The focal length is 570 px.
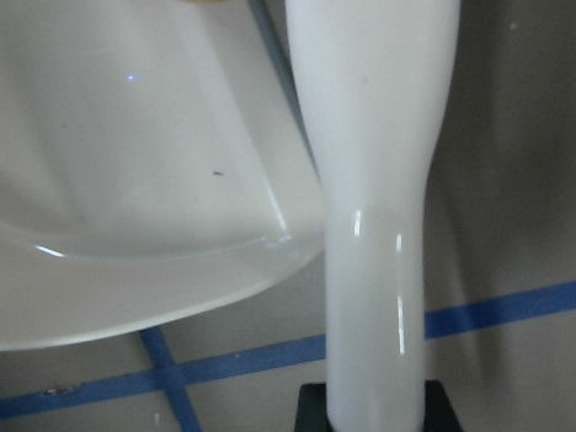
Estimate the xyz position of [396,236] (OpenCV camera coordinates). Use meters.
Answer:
(0.023, 0.004, 0.120)

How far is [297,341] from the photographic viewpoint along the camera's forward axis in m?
0.22

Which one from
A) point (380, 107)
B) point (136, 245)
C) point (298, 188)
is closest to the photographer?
point (380, 107)

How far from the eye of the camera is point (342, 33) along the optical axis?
11.4 centimetres

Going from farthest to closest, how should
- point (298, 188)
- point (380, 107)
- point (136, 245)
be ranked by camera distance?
point (136, 245)
point (298, 188)
point (380, 107)

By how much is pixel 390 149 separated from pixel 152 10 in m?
0.12

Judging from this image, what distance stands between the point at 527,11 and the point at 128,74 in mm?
132

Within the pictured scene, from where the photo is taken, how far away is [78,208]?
223 mm

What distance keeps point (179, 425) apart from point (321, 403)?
11.8 cm

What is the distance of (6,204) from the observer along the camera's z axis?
232 millimetres

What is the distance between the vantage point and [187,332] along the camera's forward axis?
229mm

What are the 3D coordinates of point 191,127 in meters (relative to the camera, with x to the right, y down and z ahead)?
(-0.033, -0.031, 0.200)

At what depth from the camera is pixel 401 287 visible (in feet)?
0.40

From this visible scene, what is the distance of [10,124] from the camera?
0.22 meters

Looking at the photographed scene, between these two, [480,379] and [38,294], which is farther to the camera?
[38,294]

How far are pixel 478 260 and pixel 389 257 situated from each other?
0.08m

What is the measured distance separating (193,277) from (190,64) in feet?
0.25

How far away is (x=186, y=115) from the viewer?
0.20m

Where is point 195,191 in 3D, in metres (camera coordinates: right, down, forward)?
(-0.033, -0.009, 0.207)

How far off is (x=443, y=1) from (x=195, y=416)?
0.19 m

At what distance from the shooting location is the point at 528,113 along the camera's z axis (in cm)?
17.2

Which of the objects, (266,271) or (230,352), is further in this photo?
(230,352)

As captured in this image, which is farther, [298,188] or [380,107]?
[298,188]
